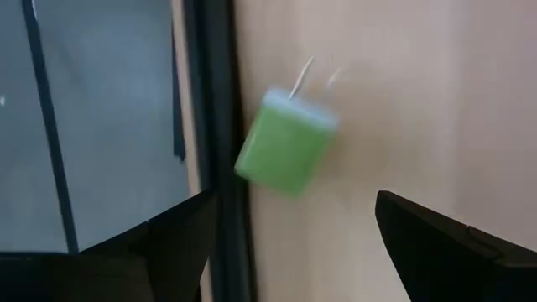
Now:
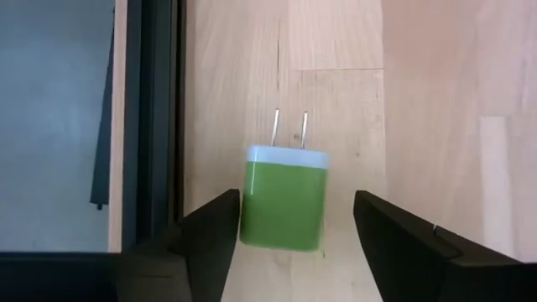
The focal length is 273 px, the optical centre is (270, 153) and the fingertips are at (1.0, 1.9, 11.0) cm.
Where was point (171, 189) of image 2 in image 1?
[233, 131]
